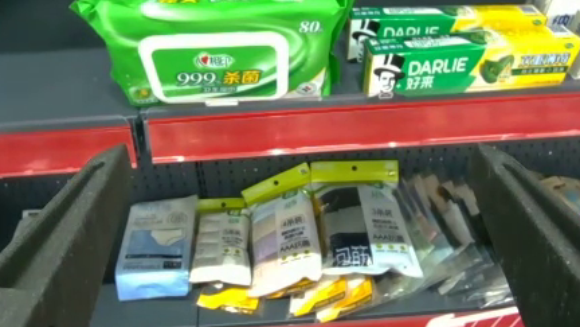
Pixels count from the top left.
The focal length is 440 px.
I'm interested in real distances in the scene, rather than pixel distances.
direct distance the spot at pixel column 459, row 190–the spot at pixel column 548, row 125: 43.3 centimetres
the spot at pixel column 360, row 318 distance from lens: 68.9 centimetres
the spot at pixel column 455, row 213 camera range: 80.4 centimetres
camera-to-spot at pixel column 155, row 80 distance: 36.1 centimetres
